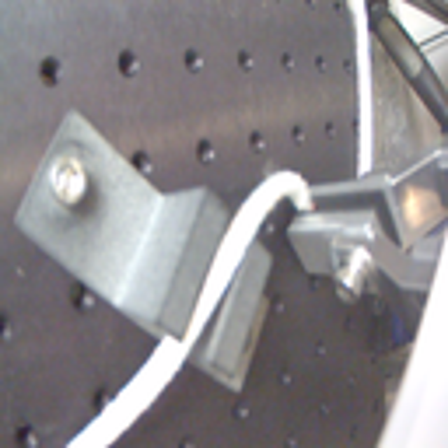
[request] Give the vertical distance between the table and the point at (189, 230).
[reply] About 2.7 cm.
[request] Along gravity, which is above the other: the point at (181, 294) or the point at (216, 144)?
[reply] The point at (181, 294).
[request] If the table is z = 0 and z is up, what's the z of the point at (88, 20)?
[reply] About 0.0 cm.
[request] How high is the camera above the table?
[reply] About 10.2 cm.
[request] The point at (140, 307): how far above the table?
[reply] About 1.8 cm.
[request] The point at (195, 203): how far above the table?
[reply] About 2.5 cm.
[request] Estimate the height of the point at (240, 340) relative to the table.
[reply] About 2.8 cm.
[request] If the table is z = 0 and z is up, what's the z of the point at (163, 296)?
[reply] About 2.7 cm.
